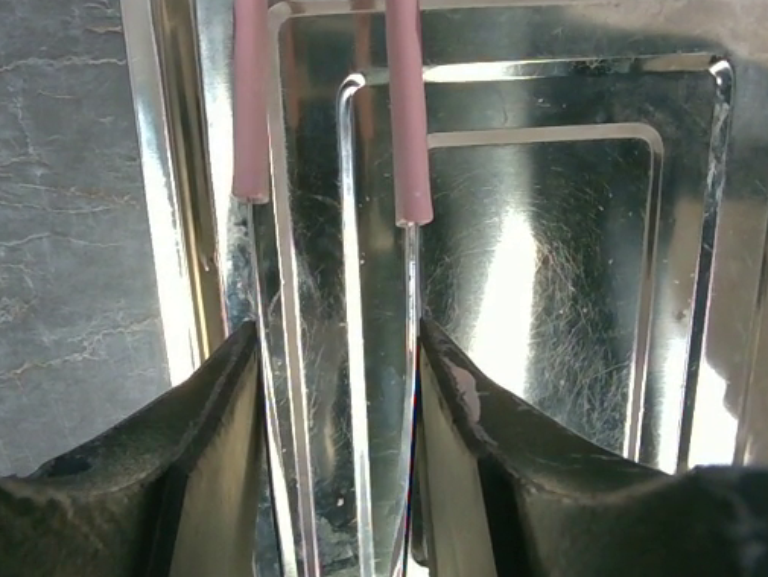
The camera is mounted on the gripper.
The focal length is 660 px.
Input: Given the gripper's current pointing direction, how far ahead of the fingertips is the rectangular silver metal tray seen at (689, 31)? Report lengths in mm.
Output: 110 mm
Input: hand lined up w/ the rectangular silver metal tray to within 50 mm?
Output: Nope
